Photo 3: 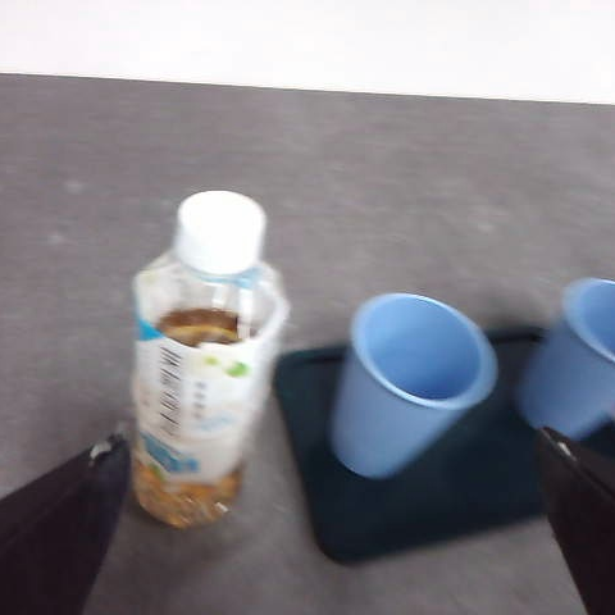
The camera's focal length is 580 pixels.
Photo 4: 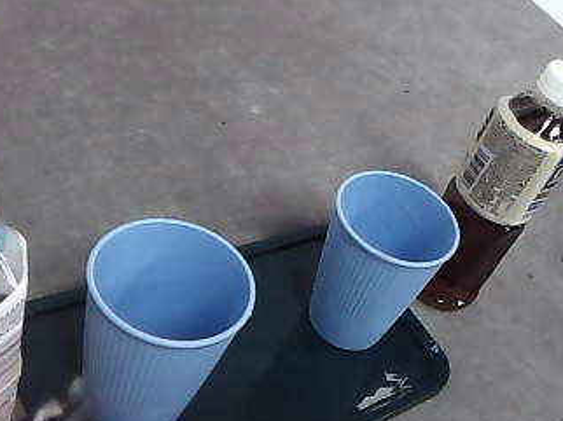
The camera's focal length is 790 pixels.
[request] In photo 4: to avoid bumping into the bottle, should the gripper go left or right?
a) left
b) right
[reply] a
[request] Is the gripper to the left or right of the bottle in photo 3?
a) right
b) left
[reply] a
